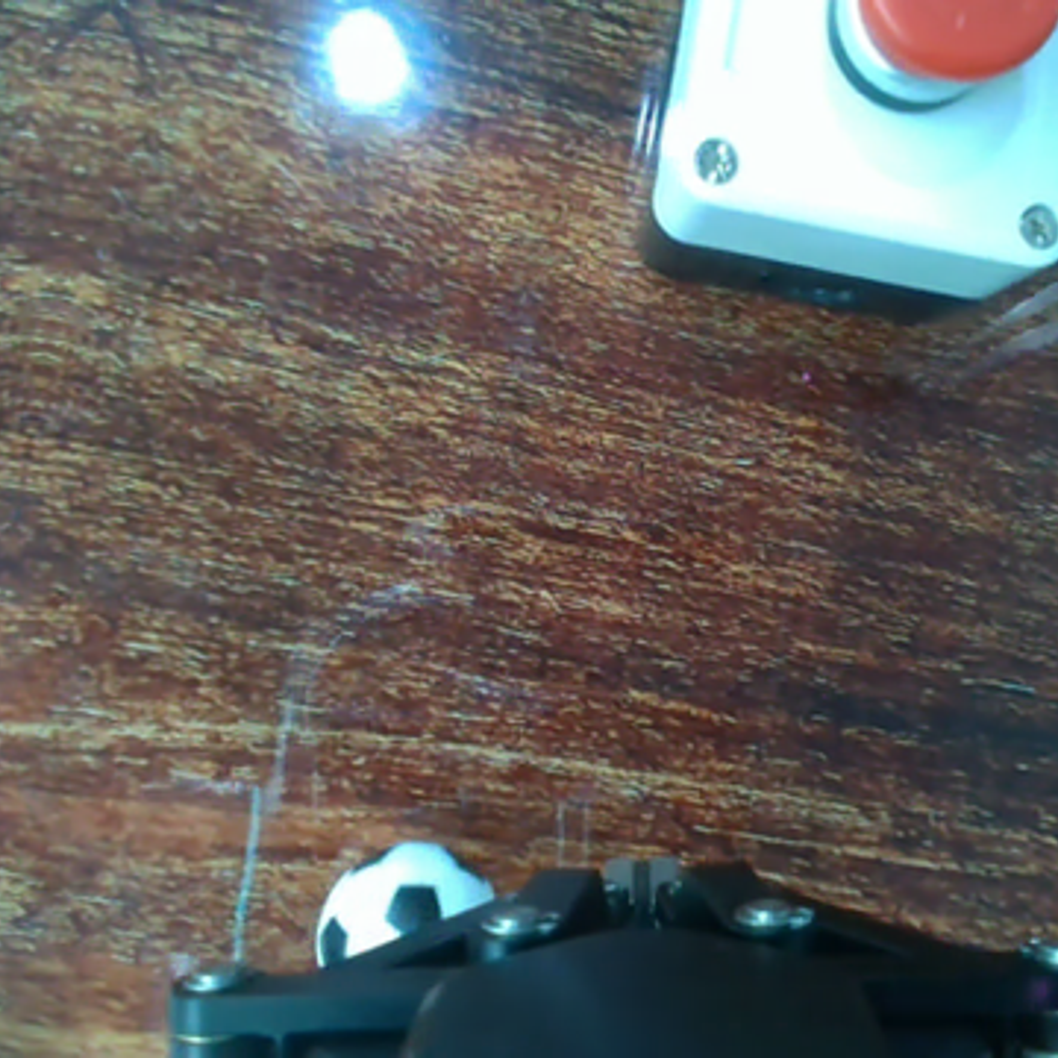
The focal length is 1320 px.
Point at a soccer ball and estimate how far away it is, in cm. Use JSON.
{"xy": [412, 886], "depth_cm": 25.4}
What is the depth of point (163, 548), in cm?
27.7
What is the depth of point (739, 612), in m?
0.294
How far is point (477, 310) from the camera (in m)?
0.287
